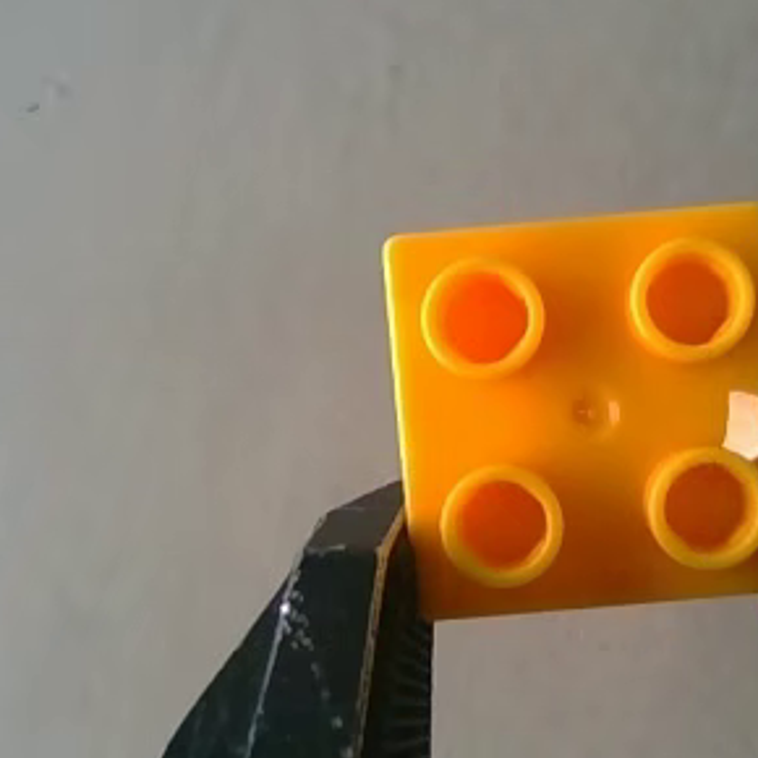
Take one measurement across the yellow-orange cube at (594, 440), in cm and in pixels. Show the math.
Real span: about 3.2 cm
Opposite edges: (577, 219), (608, 602)
Span in pixels = sqrt((608 - 577)^2 + (602 - 219)^2) = 384 px
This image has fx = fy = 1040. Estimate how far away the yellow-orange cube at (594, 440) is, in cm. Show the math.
Distance from the camera = focal length * real span / span in pixels = 1040 * 3.2 / 384 = 8.7 cm
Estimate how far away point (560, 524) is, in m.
0.085
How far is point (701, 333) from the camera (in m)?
0.087
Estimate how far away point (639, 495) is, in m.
0.086
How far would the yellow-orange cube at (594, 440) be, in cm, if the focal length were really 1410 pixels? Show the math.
Distance from the camera = focal length * real span / span in pixels = 1410 * 3.2 / 384 = 11.8 cm
